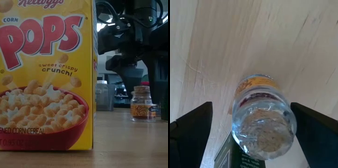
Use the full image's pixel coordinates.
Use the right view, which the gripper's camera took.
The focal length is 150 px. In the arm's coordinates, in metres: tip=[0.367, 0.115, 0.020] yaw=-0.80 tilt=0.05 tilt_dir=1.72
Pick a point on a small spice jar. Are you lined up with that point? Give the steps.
Small spice jar: pixel (263, 118)
Where the gripper would land: (253, 109)
Gap right in the image ≈ 0.004 m
Gap up in the image ≈ 0.010 m, after correcting for the viewing angle (in raw pixels, the point is below the landing spot)
Image right, in the arm's axes = (cos(yaw), sin(yaw)) = (cos(-0.80), sin(-0.80)) = (0.697, -0.717)
Image up, in the arm's axes = (-sin(yaw), cos(yaw)) = (0.717, 0.697)
Move = gap right × image right + gap up × image up = 0.004 × (0.697, -0.717) + 0.010 × (0.717, 0.697) = (0.010, 0.004) m
New position = tip + move = (0.367, 0.115) + (0.010, 0.004) = (0.377, 0.119) m
Length of the move = √(0.010² + 0.004²) = 0.011 m
Lined up (within 0.02 m)? 0.011 < 0.02, so yes
